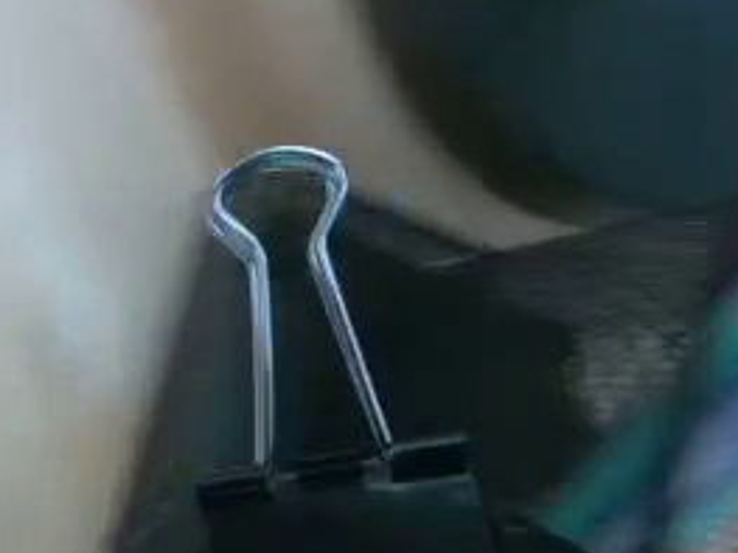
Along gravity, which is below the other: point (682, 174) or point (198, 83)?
Point (198, 83) is lower.
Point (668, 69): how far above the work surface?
Its height is 2.6cm.
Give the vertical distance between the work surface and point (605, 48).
Its height is 2.6cm.
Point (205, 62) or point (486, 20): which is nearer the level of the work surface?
It's point (205, 62).
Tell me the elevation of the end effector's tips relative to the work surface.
The tips are 9.7cm up.
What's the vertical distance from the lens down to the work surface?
The camera is at 19.4cm.
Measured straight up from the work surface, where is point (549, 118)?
Its height is 2.5cm.
